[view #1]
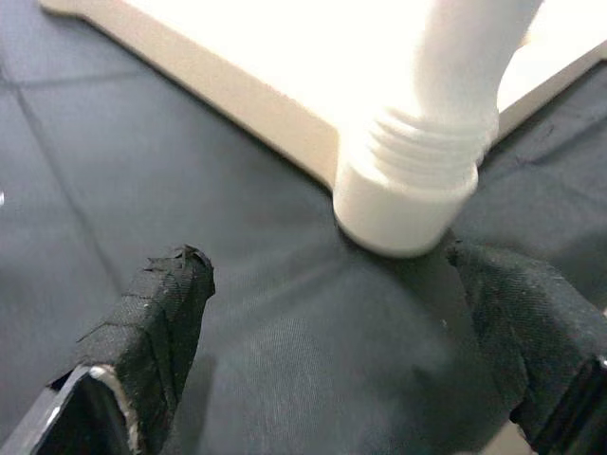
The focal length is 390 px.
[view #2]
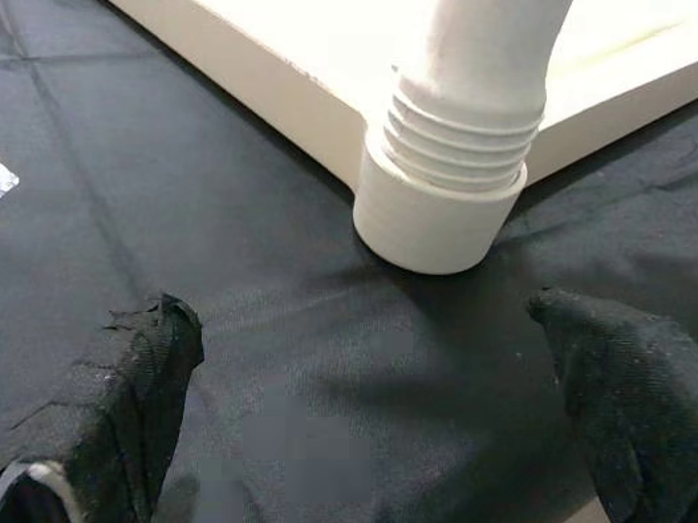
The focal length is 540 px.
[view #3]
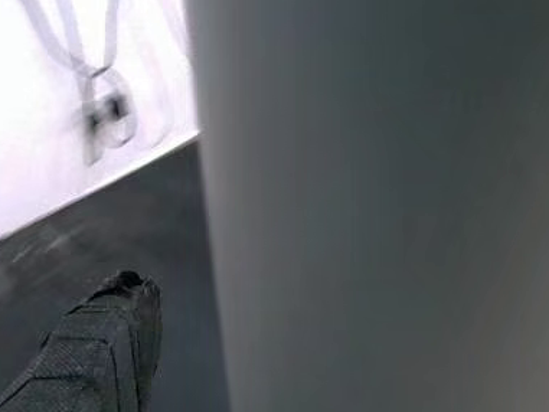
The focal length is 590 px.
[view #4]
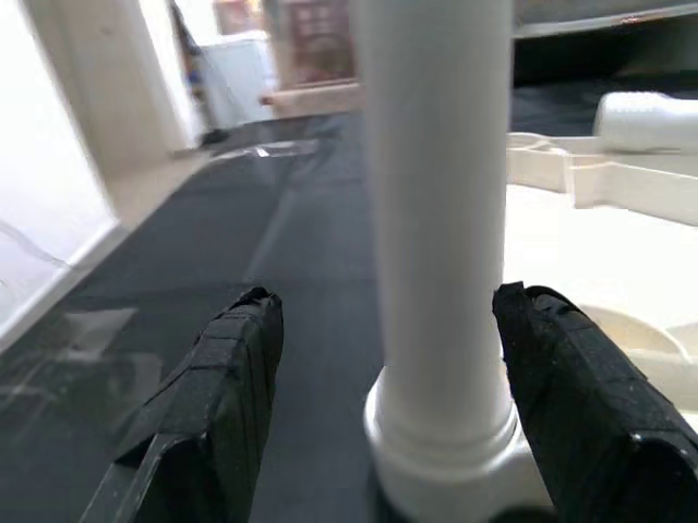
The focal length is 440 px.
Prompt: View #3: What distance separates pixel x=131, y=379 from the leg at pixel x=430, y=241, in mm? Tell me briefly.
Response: 55 mm

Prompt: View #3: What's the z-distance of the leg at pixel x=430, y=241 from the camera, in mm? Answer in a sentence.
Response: I'd estimate 40 mm.

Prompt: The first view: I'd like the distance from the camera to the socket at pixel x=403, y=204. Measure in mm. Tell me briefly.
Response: Approximately 142 mm.

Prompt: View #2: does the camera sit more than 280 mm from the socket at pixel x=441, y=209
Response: Nope

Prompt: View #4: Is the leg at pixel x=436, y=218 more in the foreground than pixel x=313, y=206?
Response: Yep

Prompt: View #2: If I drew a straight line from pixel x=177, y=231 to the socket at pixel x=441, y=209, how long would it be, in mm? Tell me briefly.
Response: ~90 mm

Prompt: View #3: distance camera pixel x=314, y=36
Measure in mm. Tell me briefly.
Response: Close to 40 mm.

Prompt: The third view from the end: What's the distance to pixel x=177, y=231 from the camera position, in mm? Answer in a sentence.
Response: I'd say 182 mm.

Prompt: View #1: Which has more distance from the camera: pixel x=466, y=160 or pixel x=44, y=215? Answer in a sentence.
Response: It's pixel x=44, y=215.

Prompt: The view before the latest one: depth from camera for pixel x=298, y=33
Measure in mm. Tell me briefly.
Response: Estimated at 40 mm.

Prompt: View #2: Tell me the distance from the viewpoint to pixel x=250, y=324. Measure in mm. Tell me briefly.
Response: 157 mm or so.

